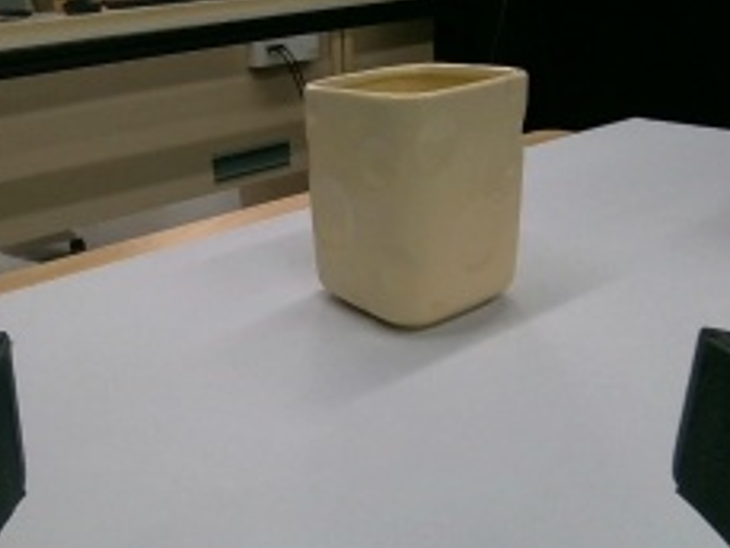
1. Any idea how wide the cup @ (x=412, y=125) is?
99 millimetres
